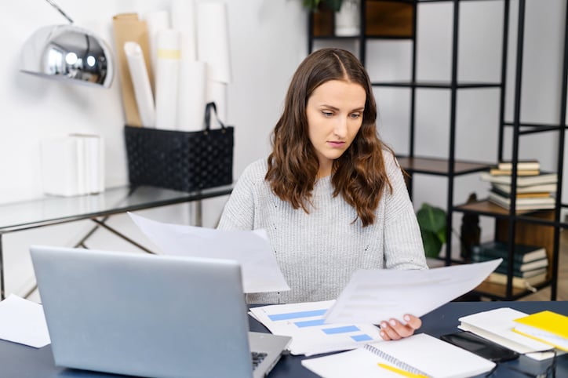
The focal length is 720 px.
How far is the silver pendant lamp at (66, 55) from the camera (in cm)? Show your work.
Edges: (21, 50), (113, 67)
Actual size ≈ 28.9 cm
Size in the image = √((113 − 21)² + (67 − 50)²) = 94 px
Distance = focal length × actual size / size in the image = 720 × 28.9 / 94 = 221.4 cm
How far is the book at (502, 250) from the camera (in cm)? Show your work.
Edges: (473, 247), (546, 256)
Actual size ≈ 32.9 cm
Size in the image = √((546 − 473)² + (256 − 247)²) = 74 px
Distance = focal length × actual size / size in the image = 720 × 32.9 / 74 = 320.1 cm
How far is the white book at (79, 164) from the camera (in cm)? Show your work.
Edges: (76, 134), (81, 195)
Actual size ≈ 20.5 cm
Size in the image = √((81 − 76)² + (195 − 134)²) = 61 px
Distance = focal length × actual size / size in the image = 720 × 20.5 / 61 = 242.0 cm
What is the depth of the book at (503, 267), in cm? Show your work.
Edges: (472, 262), (548, 264)
Actual size ≈ 33.4 cm
Size in the image = √((548 − 472)² + (264 − 262)²) = 76 px
Distance = focal length × actual size / size in the image = 720 × 33.4 / 76 = 316.4 cm
